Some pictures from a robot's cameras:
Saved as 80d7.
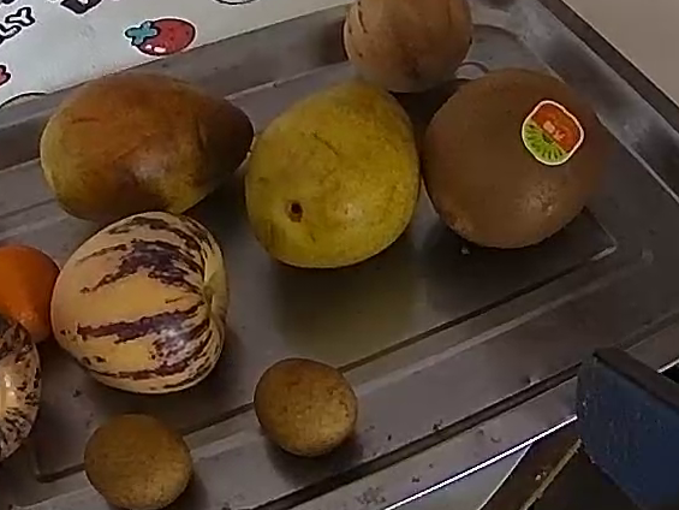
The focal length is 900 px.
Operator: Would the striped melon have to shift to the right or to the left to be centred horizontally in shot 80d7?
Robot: right
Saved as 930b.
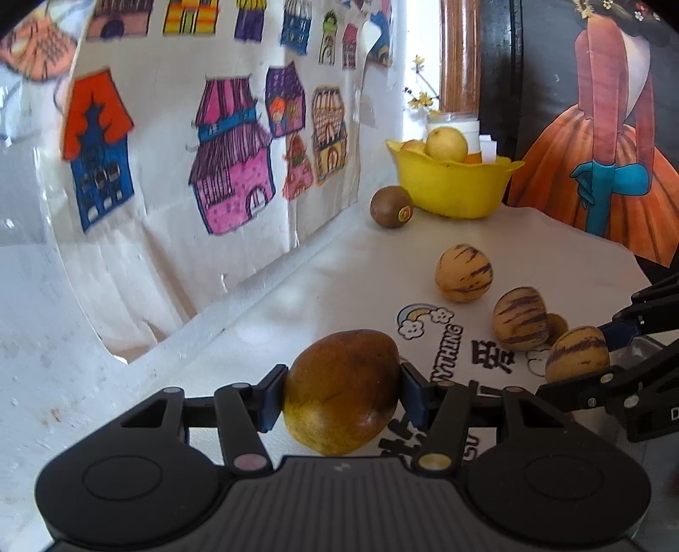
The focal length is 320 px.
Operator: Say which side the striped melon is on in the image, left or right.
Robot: right
